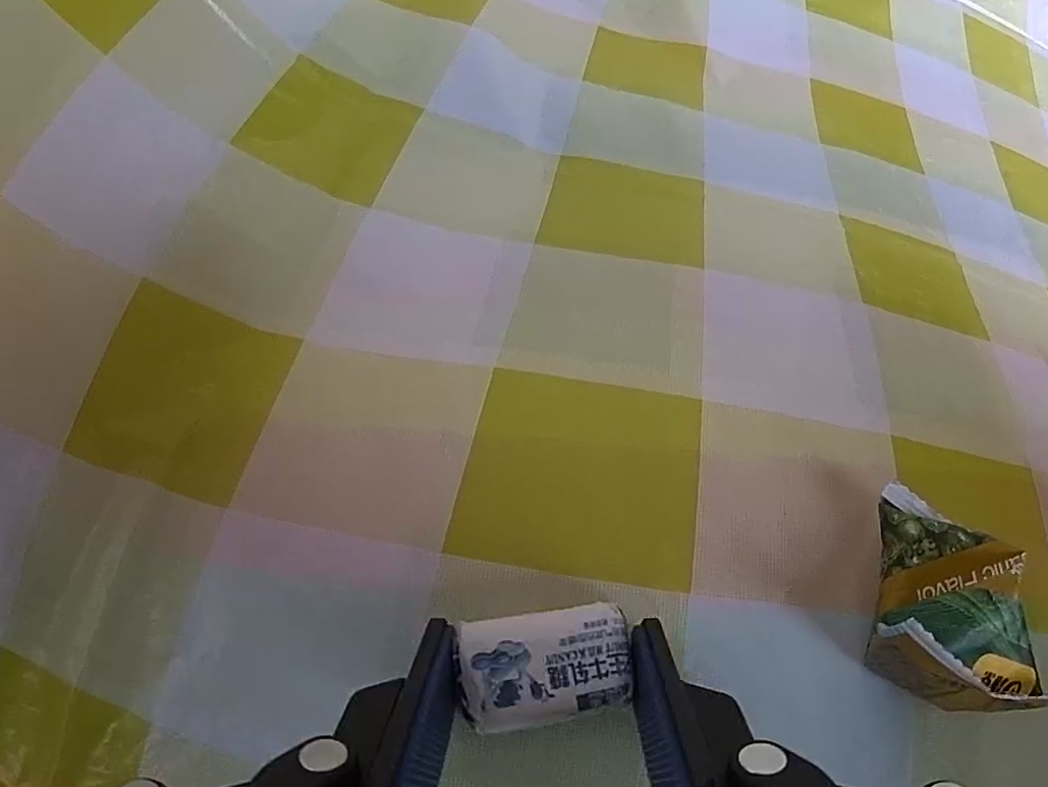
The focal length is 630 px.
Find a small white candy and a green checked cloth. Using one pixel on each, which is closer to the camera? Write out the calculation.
Small white candy: at (529, 670), depth ≈ 11.1 cm
Green checked cloth: at (314, 232), depth ≈ 18.0 cm
Compare the depths: 11.1 < 18.0
Closer to the camera: small white candy
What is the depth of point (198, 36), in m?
0.146
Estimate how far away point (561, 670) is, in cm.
11.1
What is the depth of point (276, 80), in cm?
17.4
